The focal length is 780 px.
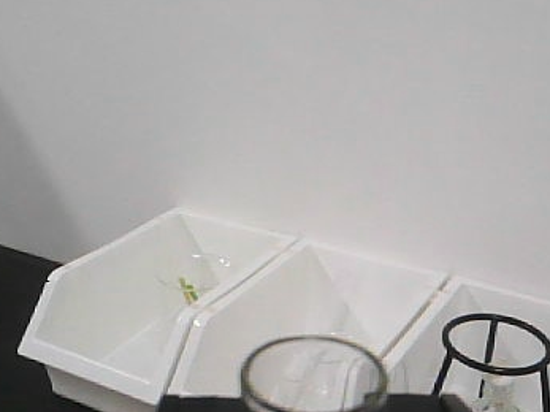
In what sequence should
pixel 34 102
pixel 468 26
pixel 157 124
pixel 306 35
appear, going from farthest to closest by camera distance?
pixel 34 102 > pixel 157 124 > pixel 306 35 > pixel 468 26

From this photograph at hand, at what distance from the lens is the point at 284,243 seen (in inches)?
30.86

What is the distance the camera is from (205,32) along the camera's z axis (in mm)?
773

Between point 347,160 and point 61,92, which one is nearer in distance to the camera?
point 347,160

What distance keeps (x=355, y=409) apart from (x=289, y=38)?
0.657 meters

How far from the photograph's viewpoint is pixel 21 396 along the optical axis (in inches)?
28.44

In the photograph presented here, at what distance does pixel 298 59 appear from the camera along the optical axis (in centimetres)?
73.0

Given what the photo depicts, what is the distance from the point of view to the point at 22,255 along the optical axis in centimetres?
100.8

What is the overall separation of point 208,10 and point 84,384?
36.6 centimetres

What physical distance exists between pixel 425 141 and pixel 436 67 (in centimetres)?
6.6

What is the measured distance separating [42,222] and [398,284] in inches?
18.74

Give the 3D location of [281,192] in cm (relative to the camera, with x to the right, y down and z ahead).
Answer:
(0.6, -1.3, 78.6)

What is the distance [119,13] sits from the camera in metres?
0.820

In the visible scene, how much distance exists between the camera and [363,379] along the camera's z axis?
0.106m

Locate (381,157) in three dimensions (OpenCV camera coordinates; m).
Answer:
(0.097, -0.044, 0.717)

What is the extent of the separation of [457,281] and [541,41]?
219 mm

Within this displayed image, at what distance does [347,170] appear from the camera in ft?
2.426

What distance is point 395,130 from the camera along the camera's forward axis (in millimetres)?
701

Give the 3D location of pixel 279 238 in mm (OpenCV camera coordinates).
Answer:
(5, 33, 792)

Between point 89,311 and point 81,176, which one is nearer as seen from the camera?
point 89,311

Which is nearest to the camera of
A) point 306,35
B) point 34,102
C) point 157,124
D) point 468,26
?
point 468,26

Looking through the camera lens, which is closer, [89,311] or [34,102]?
[89,311]

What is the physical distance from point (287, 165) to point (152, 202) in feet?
0.607
